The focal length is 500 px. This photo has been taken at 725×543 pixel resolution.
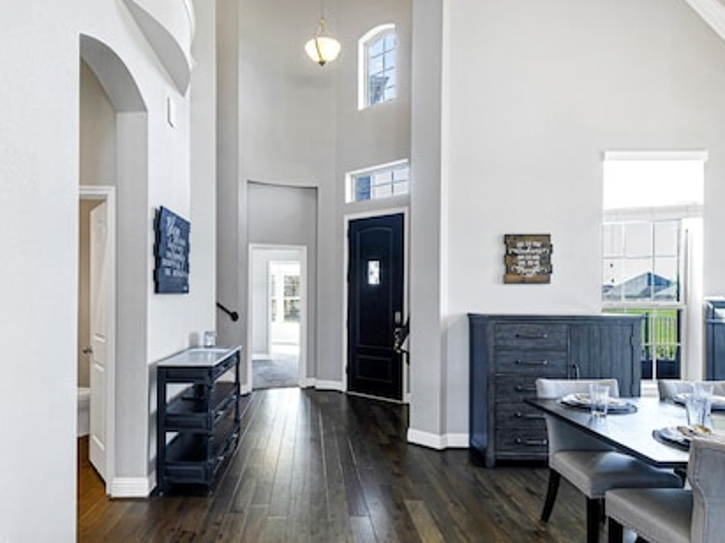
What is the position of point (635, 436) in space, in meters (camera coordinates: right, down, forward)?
(1.19, 0.73, 2.31)

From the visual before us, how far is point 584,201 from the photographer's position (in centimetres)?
485

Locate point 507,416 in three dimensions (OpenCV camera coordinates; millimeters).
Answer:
(1151, 1192, 4157)

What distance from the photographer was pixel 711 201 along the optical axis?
5.06m

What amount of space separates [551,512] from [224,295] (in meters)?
4.70

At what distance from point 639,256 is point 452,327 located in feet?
6.57

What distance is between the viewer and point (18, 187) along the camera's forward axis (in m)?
1.75

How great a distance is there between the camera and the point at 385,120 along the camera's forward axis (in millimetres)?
6622

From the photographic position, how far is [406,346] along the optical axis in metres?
6.03

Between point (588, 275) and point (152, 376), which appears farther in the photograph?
point (588, 275)

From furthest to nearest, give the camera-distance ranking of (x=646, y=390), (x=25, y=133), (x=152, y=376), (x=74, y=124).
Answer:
(x=646, y=390)
(x=152, y=376)
(x=74, y=124)
(x=25, y=133)

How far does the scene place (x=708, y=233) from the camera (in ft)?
16.6

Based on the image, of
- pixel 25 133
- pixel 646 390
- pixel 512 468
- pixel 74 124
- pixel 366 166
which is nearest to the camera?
pixel 25 133

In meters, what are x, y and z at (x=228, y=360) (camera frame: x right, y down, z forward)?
(-1.07, 0.71, 3.83)

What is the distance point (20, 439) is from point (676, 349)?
5456 mm

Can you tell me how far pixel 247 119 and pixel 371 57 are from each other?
187cm

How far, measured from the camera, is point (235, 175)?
654cm

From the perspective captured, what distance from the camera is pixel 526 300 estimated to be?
4.75m

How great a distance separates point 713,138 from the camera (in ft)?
16.6

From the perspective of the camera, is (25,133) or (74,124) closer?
(25,133)

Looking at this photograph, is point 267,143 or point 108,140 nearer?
point 108,140

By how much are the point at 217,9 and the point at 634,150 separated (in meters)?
5.28

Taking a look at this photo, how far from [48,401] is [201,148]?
3333 millimetres
